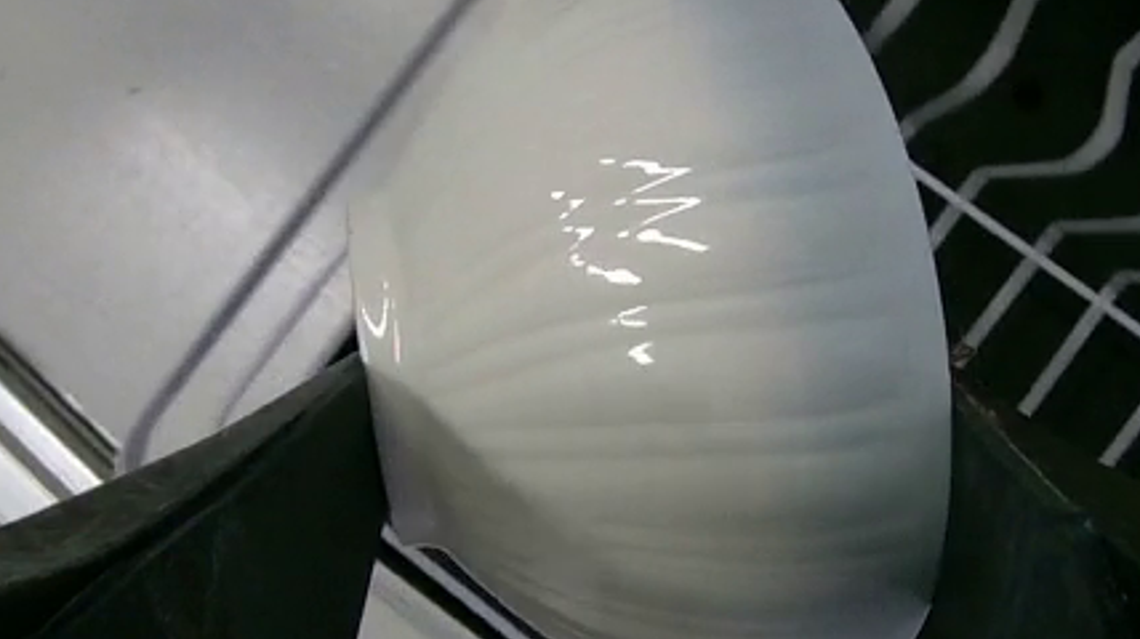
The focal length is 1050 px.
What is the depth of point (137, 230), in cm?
42.6
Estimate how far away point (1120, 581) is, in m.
0.076
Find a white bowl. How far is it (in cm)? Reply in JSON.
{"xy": [648, 302], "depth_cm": 11.9}
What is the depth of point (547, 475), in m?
0.122
